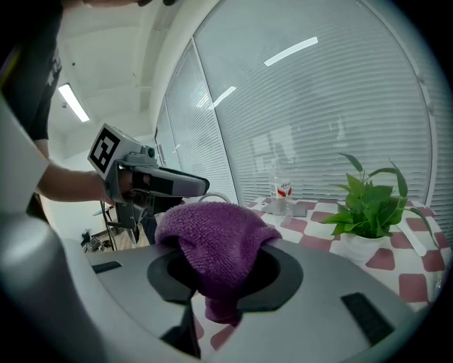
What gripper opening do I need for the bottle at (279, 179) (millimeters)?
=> Probably around 66 mm.
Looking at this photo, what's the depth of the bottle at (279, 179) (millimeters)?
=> The depth is 307 mm.
